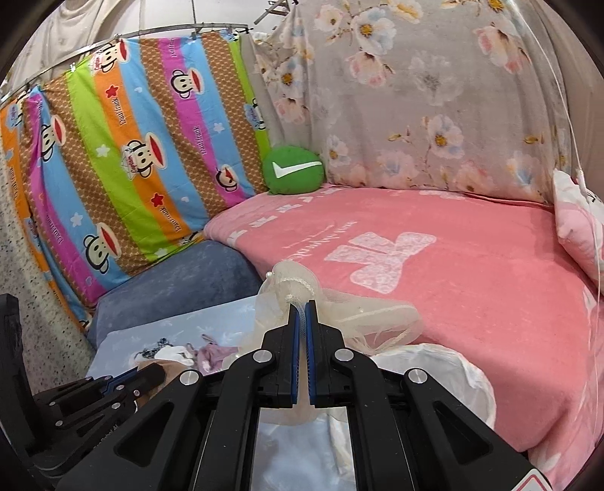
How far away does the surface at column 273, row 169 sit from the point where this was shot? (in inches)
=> Roughly 49.8 in from the viewpoint.
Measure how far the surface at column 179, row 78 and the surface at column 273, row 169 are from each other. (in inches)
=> About 29.8 in apart.
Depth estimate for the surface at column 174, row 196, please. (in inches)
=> 38.0 in from the camera.
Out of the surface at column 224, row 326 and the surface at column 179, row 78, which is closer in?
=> The surface at column 224, row 326.
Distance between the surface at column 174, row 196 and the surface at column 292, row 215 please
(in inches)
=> The distance is about 22.9 in.
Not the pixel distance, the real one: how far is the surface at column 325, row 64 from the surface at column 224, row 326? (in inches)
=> That's roughly 44.9 in.
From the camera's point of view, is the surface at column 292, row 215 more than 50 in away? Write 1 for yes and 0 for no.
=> 0
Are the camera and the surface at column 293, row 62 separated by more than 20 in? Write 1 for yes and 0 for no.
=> 1
